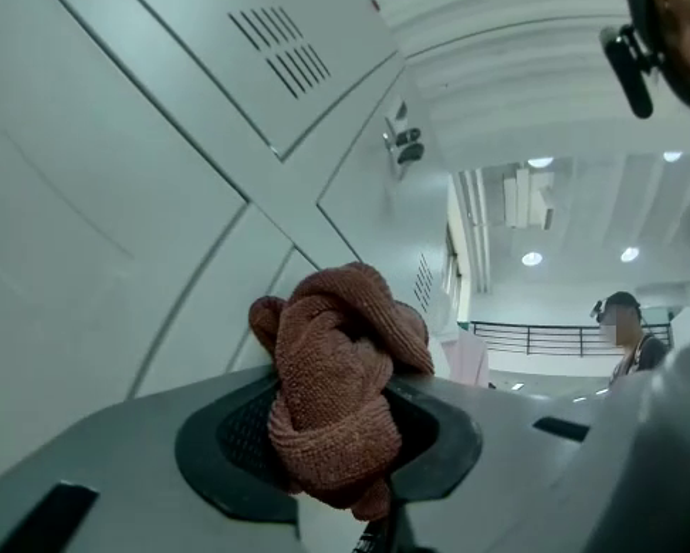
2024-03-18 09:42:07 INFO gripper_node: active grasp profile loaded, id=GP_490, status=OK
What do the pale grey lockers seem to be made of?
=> Painted metal
Pixel (163, 390) from the spot at (338, 388), distance (meters)? Tell me briefly.
=> 0.064 m or so.
Check which of pixel (193, 104) and pixel (283, 176) is farther from the camera. Tell me briefly.
=> Pixel (283, 176) is the farther one.
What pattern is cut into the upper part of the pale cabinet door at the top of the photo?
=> It has two rows of short, parallel slots.
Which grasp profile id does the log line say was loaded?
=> GP_490
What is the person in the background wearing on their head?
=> A dark cap
